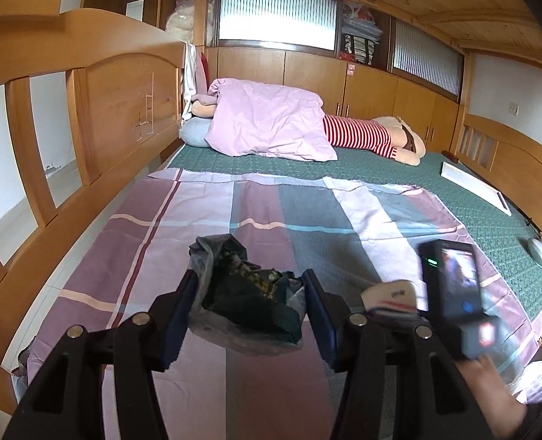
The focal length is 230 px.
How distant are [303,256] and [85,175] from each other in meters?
0.431

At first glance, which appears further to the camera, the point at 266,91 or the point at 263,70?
the point at 263,70

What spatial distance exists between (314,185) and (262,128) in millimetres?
313

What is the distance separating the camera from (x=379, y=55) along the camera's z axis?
3.897 feet

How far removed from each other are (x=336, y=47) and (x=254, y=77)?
1.881ft

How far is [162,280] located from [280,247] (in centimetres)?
20.6

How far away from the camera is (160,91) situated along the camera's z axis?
0.626 meters

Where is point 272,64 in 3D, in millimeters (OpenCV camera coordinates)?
(31, -880, 1114)

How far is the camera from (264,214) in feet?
1.623

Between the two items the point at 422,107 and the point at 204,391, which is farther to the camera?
the point at 422,107

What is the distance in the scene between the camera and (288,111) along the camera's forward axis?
86.1 cm

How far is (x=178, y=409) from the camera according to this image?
0.557 feet

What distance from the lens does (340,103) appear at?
4.123ft

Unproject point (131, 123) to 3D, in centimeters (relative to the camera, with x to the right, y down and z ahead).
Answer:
(-34.9, -24.6, 48.1)

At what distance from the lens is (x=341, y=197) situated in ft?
1.962

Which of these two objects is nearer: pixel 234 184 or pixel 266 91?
pixel 234 184

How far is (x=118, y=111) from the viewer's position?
40.5 centimetres

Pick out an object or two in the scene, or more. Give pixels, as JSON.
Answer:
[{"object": "frosted window", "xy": [277, 21]}]
